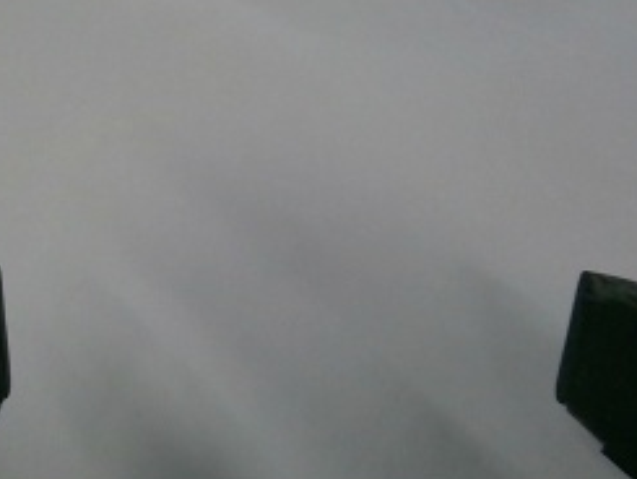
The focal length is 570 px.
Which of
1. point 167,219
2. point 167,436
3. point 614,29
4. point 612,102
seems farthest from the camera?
point 614,29

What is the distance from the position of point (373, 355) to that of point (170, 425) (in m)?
0.047

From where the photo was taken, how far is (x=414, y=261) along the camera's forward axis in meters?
0.143

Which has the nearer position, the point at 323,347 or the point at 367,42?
the point at 323,347

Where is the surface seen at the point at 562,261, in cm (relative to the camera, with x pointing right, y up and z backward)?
(5.7, -0.5, -14.4)

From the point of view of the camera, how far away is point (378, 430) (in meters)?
0.118

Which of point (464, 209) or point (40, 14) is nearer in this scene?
point (464, 209)

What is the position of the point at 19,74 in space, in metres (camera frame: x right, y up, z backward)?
(-0.103, 0.057, -0.182)

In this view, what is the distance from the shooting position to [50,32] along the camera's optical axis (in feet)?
0.641

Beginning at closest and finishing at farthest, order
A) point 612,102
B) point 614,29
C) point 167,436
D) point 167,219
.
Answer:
point 167,436 < point 167,219 < point 612,102 < point 614,29

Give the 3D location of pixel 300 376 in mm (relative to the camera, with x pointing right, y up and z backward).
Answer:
(-4, -30, -124)

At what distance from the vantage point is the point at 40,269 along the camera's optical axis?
0.137m

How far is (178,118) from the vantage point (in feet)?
0.559

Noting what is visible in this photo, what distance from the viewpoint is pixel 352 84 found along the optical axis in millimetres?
180

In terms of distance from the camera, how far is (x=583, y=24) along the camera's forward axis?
19.9 cm

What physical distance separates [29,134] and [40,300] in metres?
0.063

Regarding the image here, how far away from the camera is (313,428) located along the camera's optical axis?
0.118 metres

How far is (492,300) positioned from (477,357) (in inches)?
0.61

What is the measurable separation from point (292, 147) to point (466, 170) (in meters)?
0.048

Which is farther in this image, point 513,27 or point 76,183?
point 513,27

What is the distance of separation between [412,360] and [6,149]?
0.432 ft

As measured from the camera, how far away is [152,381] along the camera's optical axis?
0.121 metres

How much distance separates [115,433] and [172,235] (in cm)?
5.2
